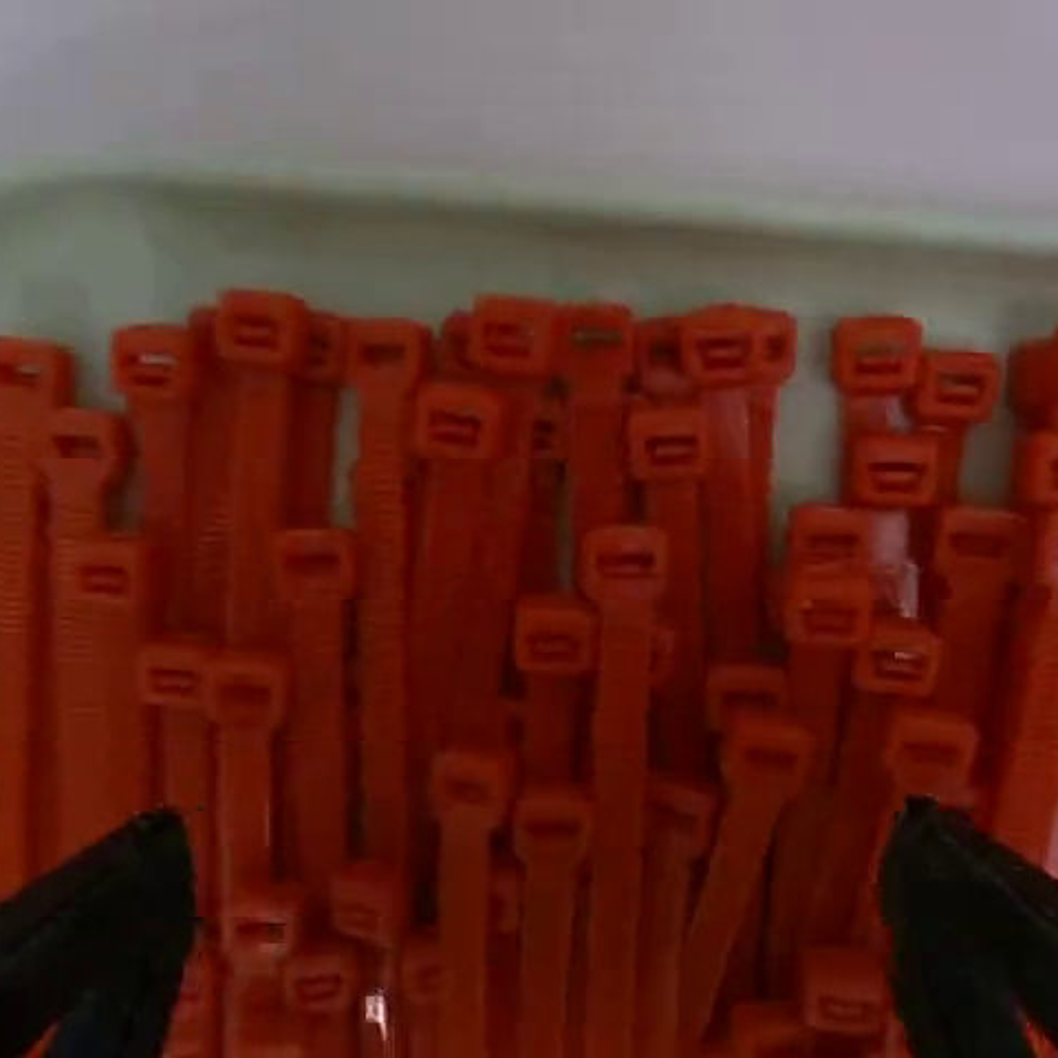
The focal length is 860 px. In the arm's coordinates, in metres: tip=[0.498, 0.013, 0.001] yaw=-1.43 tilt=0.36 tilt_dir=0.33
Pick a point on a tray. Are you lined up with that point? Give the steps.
Tray: pixel (67, 258)
Spot straight below the gripper: (544, 812)
Error right in the image: about -0.058 m
Error up in the image: about 0.068 m
Image right, in the arm's axes = (cos(yaw), sin(yaw)) = (cos(-1.43), sin(-1.43)) = (0.140, -0.990)
Image up, in the arm's axes = (-sin(yaw), cos(yaw)) = (0.990, 0.140)
Move = error right * image right + error up * image up = -0.058 * (0.140, -0.990) + 0.068 * (0.990, 0.140) = (0.059, 0.067) m
Target = tip + move = (0.498, 0.013) + (0.059, 0.067) = (0.557, 0.080) m
Distance to move = sqrt(0.059^2 + 0.067^2) = 0.089 m
Lined up (within 0.02 m)? 0.089 >= 0.02, so no
